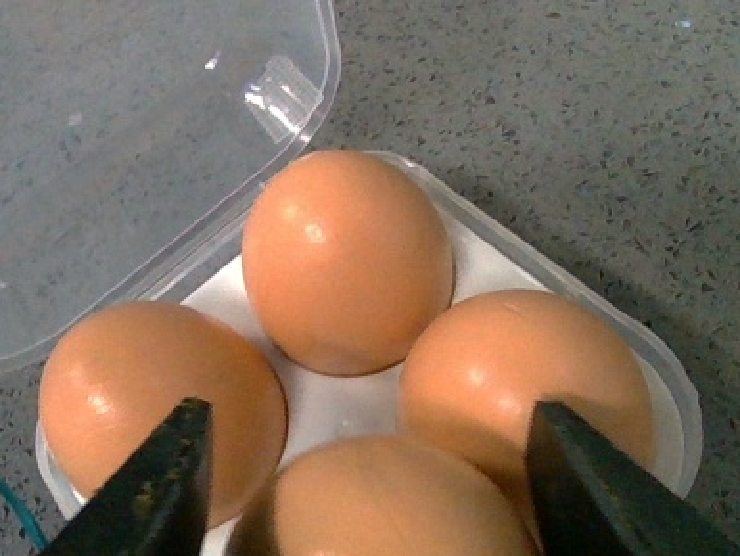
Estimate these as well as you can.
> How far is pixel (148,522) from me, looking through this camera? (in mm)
~75 millimetres.
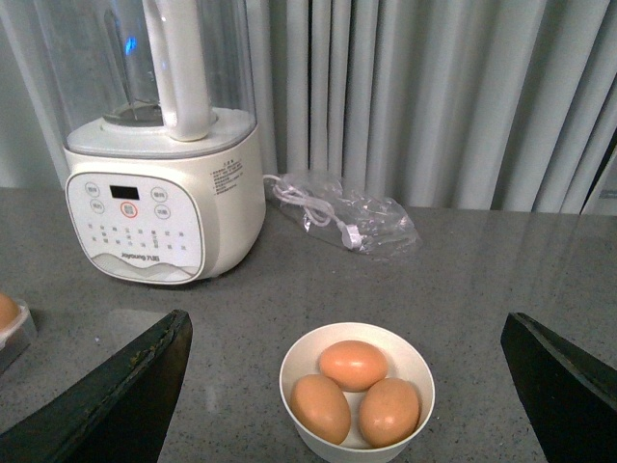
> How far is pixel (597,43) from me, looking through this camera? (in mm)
~514 millimetres.
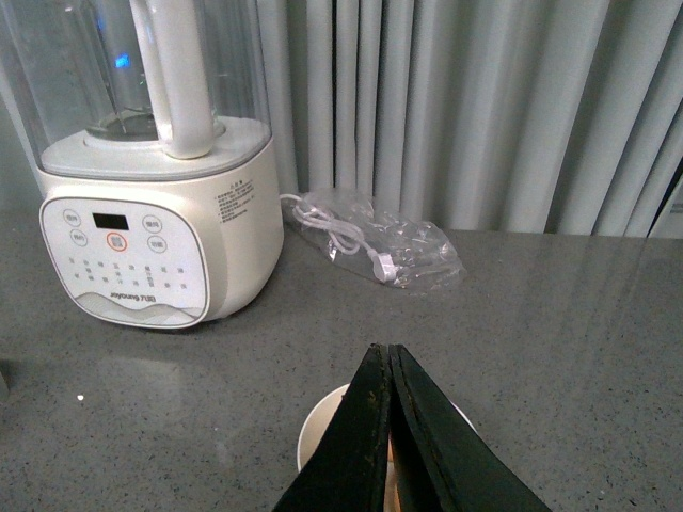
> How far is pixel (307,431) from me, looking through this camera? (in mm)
~286 millimetres.
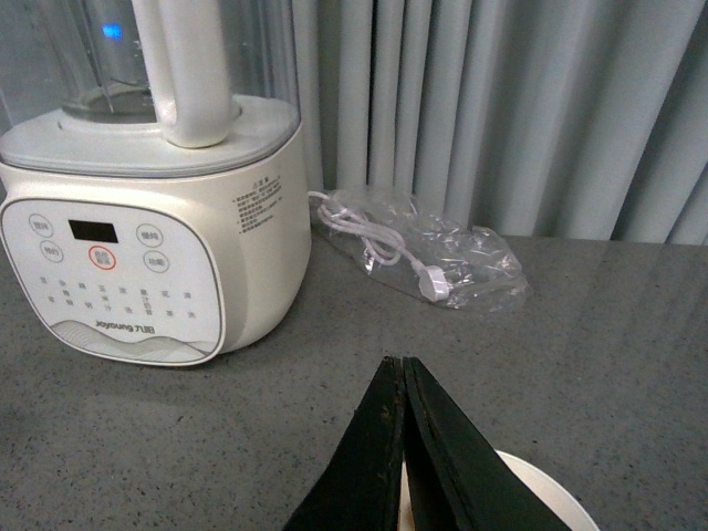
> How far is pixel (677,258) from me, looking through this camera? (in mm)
~525 millimetres.
